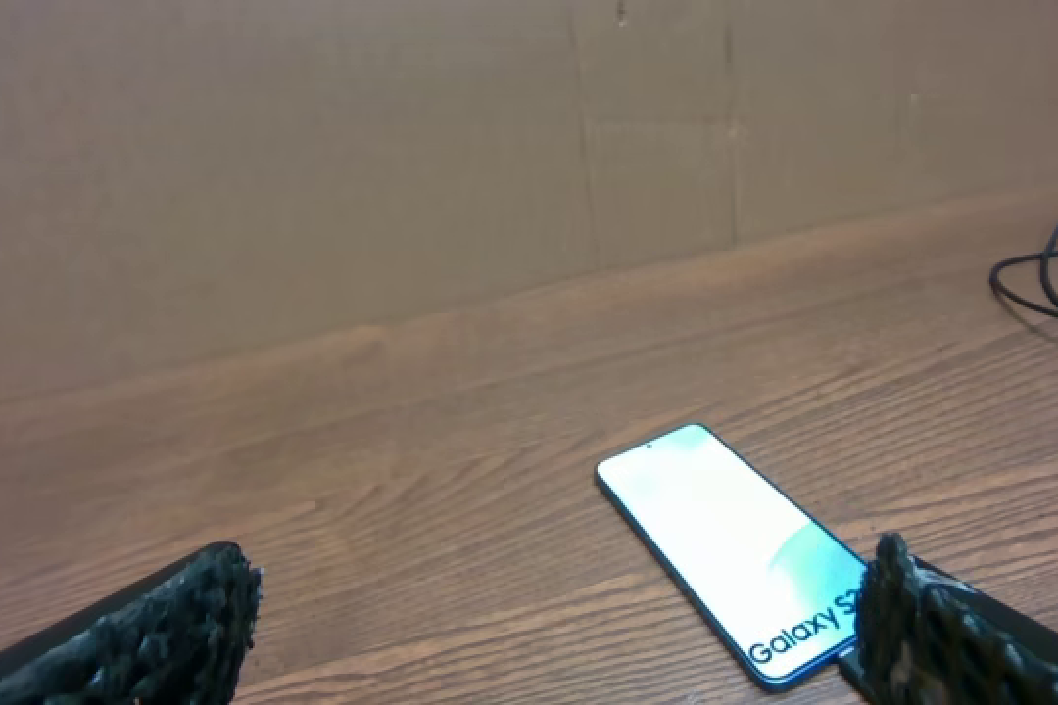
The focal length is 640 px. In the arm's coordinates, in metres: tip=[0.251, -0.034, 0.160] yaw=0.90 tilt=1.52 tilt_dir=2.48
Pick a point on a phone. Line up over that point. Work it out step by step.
Phone: pixel (769, 574)
Going straight down, the gripper lands: below the image
Offset right in the image ≈ 0.071 m
Offset up in the image ≈ 0.136 m
Image right, in the arm's axes = (cos(yaw), sin(yaw)) = (cos(0.90), sin(0.90)) = (0.622, 0.783)
Image up, in the arm's axes = (-sin(yaw), cos(yaw)) = (-0.783, 0.622)
Move = offset right × image right + offset up × image up = 0.071 × (0.622, 0.783) + 0.136 × (-0.783, 0.622) = (-0.062, 0.140) m
Goal = tip + move = (0.251, -0.034) + (-0.062, 0.140) = (0.189, 0.106) m
Distance to move = √((-0.062)² + 0.140²) = 0.153 m
Lined up before the move (within 0.02 m)? 0.153 ≥ 0.02, so no
